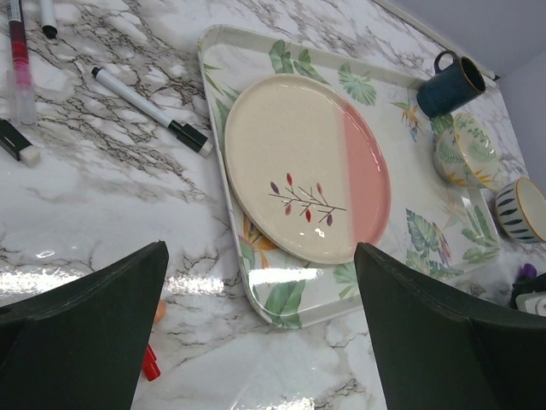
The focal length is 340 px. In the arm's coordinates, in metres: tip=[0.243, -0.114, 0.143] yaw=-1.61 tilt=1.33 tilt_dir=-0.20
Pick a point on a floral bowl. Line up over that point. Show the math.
Floral bowl: at (461, 166)
Where the gripper would land: (177, 292)
Gap right in the image ≈ 0.345 m
Gap up in the image ≈ 0.184 m
Image right, in the arm's axes = (cos(yaw), sin(yaw)) = (cos(-1.61), sin(-1.61)) = (-0.039, -0.999)
Image up, in the arm's axes = (-sin(yaw), cos(yaw)) = (0.999, -0.039)
Move = gap right × image right + gap up × image up = 0.345 × (-0.039, -0.999) + 0.184 × (0.999, -0.039) = (0.170, -0.352) m
Target = tip + move = (0.243, -0.114) + (0.170, -0.352) = (0.413, -0.466) m
Length of the move = √(0.170² + (-0.352)²) = 0.391 m
Lined up before the move (within 0.02 m)? 0.391 ≥ 0.02, so no
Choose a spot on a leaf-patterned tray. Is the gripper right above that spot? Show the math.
Leaf-patterned tray: at (440, 231)
Where the gripper would land: (177, 292)
Gap right in the image ≈ 0.345 m
Gap up in the image ≈ 0.108 m
Image right, in the arm's axes = (cos(yaw), sin(yaw)) = (cos(-1.61), sin(-1.61)) = (-0.039, -0.999)
Image up, in the arm's axes = (-sin(yaw), cos(yaw)) = (0.999, -0.039)
Move = gap right × image right + gap up × image up = 0.345 × (-0.039, -0.999) + 0.108 × (0.999, -0.039) = (0.094, -0.349) m
Target = tip + move = (0.243, -0.114) + (0.094, -0.349) = (0.337, -0.463) m
Length of the move = √(0.094² + (-0.349)²) = 0.361 m
Lined up (within 0.02 m)? 0.361 ≥ 0.02, so no
